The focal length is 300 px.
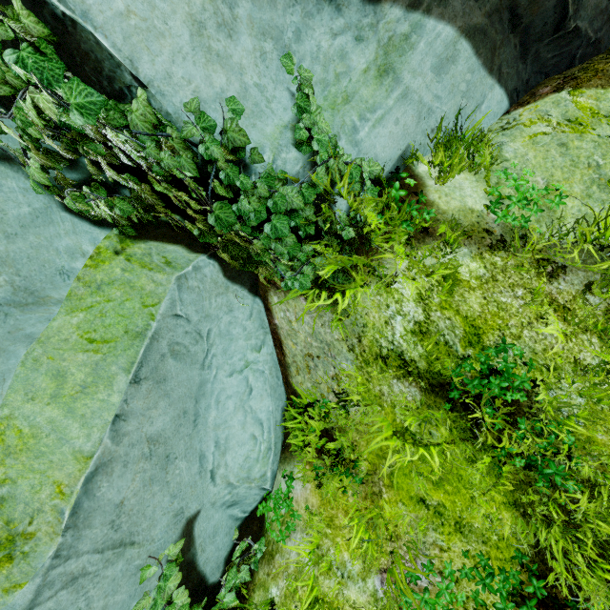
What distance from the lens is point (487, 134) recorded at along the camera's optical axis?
2.72m

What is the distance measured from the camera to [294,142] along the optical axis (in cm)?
241

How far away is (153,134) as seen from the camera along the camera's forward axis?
192 centimetres

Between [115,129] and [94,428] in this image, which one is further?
[94,428]

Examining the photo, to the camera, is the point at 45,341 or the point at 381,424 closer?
the point at 45,341

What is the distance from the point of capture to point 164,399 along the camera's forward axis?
2445mm

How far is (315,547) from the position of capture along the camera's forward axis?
9.07 feet

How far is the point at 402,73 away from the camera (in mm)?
2543

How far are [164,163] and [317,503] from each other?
123 inches

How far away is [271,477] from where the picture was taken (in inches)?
126

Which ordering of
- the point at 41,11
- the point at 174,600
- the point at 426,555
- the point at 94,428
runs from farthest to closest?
the point at 426,555, the point at 174,600, the point at 94,428, the point at 41,11

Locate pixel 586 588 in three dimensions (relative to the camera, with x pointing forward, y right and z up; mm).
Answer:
(2010, 1856, -1868)

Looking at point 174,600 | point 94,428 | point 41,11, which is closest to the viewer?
point 41,11

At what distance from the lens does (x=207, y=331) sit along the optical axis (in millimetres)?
2826

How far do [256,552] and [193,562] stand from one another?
584 millimetres

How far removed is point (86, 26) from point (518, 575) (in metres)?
4.48

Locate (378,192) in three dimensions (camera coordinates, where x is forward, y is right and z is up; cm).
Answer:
(275, 67, 102)

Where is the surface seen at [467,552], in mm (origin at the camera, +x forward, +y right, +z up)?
(2396, 1277, -1943)

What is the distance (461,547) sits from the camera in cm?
245

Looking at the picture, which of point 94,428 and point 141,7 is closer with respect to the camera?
point 141,7

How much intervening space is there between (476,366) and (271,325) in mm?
2017

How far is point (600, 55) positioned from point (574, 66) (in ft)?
0.73

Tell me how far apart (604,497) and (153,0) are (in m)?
4.25
